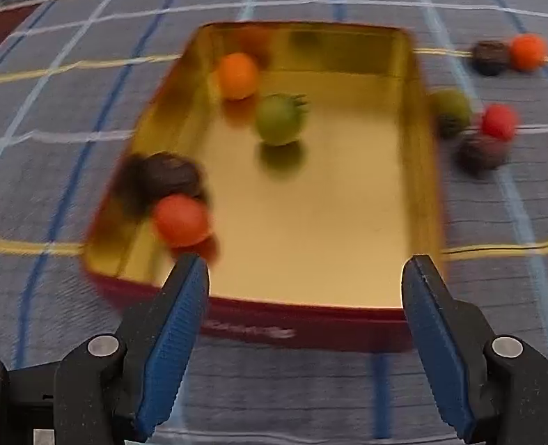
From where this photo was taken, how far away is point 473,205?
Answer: About 25.6 centimeters.
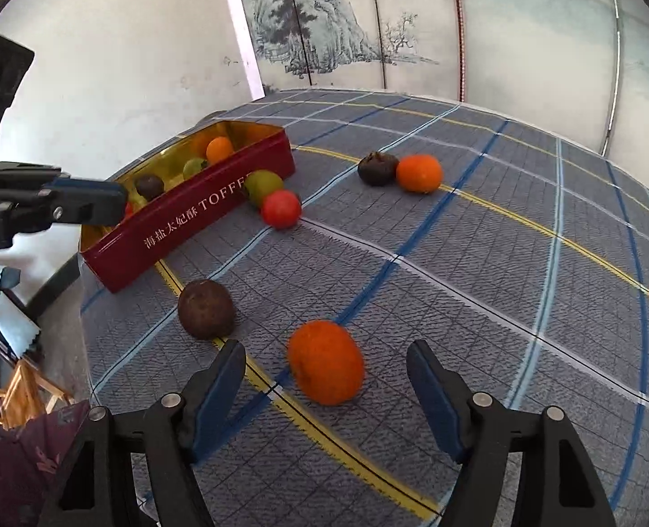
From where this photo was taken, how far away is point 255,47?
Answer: About 137.6 centimeters.
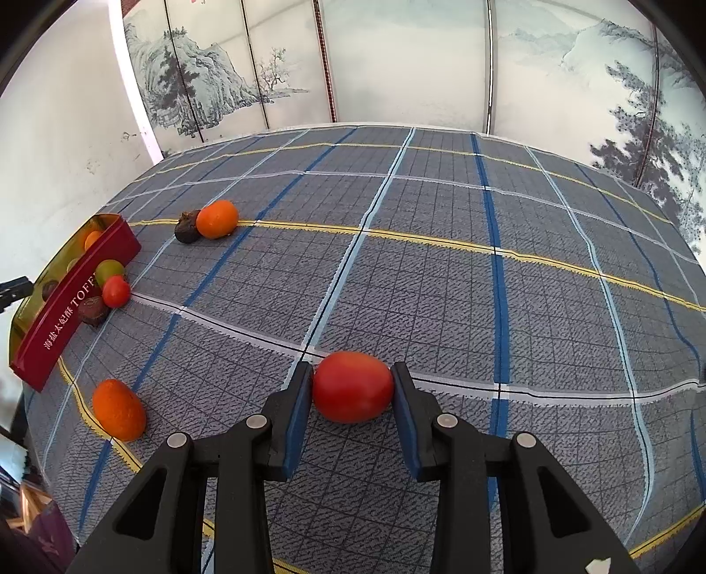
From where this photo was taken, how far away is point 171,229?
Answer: About 26.5 centimeters.
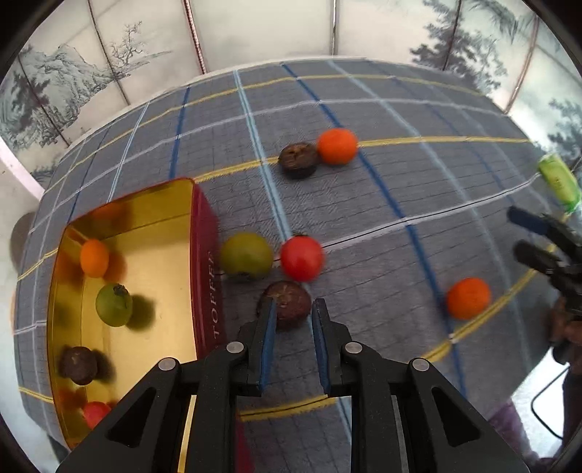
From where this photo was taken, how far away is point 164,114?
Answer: About 30.1 centimeters.
